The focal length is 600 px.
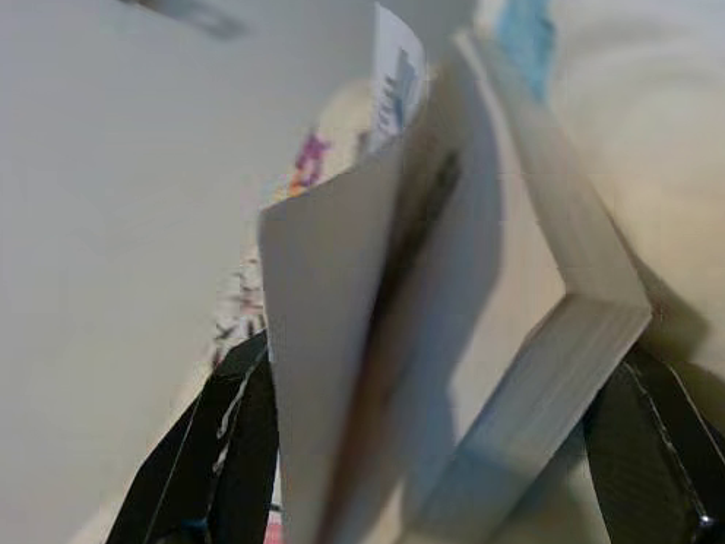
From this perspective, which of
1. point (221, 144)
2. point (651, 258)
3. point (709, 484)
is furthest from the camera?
point (221, 144)

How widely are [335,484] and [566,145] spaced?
0.269ft

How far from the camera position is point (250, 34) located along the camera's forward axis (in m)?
0.781

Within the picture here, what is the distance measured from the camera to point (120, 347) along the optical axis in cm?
82.7

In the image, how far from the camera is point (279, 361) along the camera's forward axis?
9.2 centimetres

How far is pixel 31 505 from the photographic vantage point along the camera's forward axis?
2.779 ft

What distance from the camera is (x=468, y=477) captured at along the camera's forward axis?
0.311 ft

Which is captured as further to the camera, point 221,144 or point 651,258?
point 221,144

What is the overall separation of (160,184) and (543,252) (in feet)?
2.567

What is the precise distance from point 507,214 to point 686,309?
0.032 m

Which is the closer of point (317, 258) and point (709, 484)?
point (709, 484)

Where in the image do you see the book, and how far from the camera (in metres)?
(497, 376), 0.087 metres

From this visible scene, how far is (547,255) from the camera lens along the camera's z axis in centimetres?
8.6

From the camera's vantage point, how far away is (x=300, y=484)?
0.102m

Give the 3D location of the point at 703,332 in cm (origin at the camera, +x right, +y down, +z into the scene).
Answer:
(5.1, 0.9, 8.7)

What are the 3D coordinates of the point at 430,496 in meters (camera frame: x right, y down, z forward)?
(0.011, 0.036, 0.097)

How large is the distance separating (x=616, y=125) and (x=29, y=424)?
0.907 m

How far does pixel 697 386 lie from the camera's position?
87 mm
